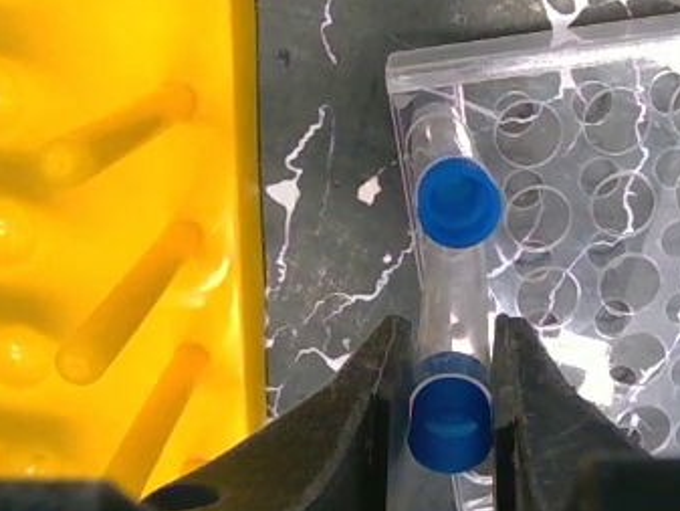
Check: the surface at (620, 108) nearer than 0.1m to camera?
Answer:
no
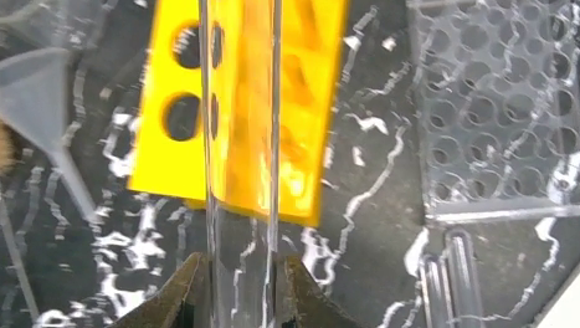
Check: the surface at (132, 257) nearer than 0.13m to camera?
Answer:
no
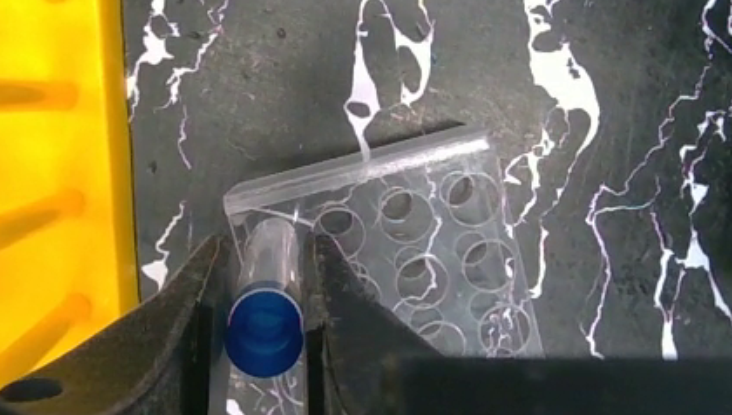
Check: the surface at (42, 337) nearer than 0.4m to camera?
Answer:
yes
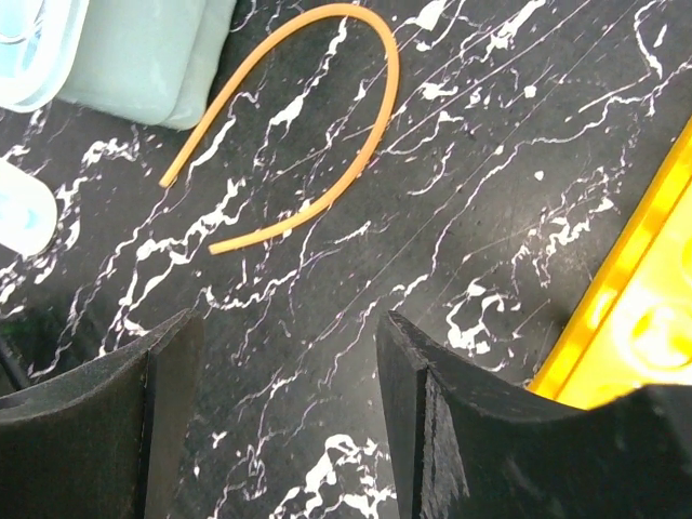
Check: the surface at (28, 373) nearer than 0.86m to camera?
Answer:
yes
